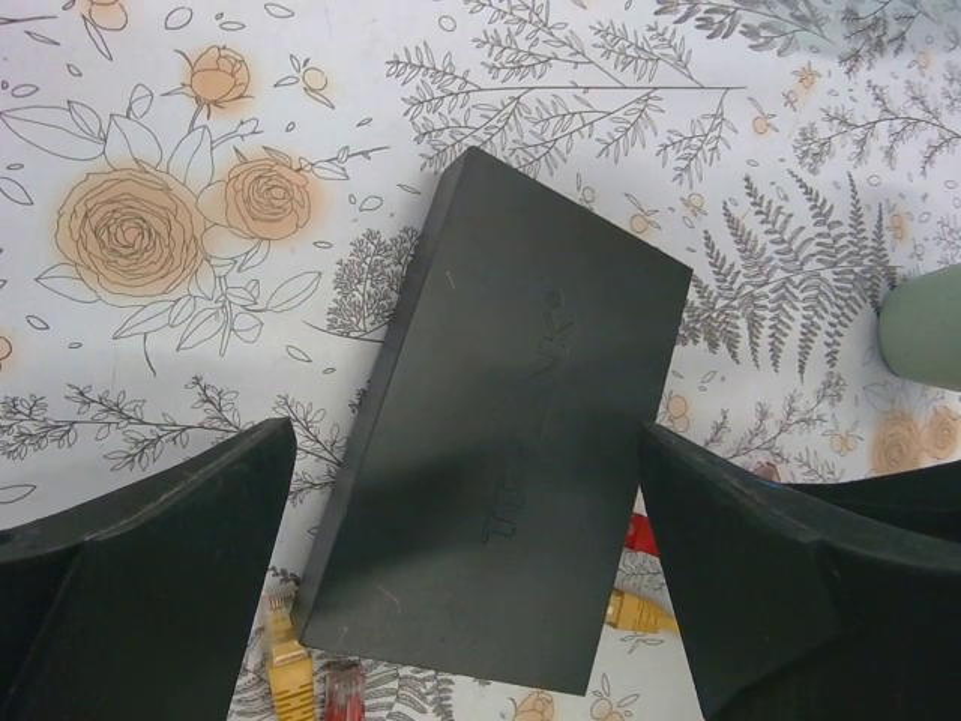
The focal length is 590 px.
Q1. For an arm entering from the left edge of the camera's view, which of the red plug at x=638, y=539 or the green cup at x=919, y=323 is first in line?
A1. The red plug.

Q2. Which way, right or left in the image, would the green cup at x=919, y=323 be shoved if the red plug at x=638, y=539 were pushed straight into it?
A2. Right.

